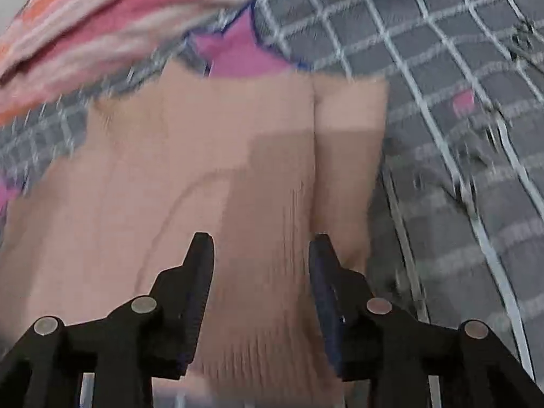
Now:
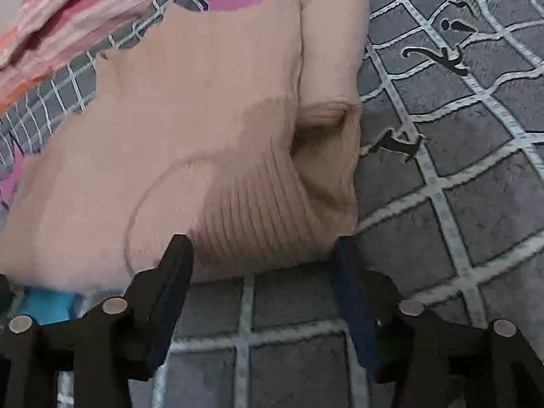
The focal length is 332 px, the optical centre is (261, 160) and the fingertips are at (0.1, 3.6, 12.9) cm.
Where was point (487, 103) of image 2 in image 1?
[489, 261]
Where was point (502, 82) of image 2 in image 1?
[507, 233]
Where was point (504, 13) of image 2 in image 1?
[522, 142]
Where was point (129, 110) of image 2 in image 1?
[123, 168]
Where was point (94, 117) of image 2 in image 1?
[85, 168]
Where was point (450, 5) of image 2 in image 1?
[470, 127]
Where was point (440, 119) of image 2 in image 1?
[442, 273]
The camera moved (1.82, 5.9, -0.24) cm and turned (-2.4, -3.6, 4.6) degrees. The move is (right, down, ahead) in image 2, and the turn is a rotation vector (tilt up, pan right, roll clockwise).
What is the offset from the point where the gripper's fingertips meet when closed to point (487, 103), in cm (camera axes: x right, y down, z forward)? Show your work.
Same point in image 1: (489, 261)
Lens distortion: too large to triangulate
Depth by eye ≈ 12.0 cm
Right of the camera ≈ 10.0 cm
Down from the camera ≈ -2.5 cm
From the fingertips = (right, down, depth) - fingertips = (10.0, -2.5, 12.0) - (0.1, 3.6, 12.9) = (9.9, -6.1, -0.9) cm
Is that point where the fingertips would close? no
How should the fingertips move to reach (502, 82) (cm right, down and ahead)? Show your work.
Same point in image 1: (507, 233)
Lens distortion: too large to triangulate
Depth by eye ≈ 12.2 cm
Right of the camera ≈ 11.3 cm
Down from the camera ≈ -3.7 cm
From the fingertips = (right, down, depth) - fingertips = (11.3, -3.7, 12.2) - (0.1, 3.6, 12.9) = (11.2, -7.3, -0.7) cm
Is that point where the fingertips would close? no
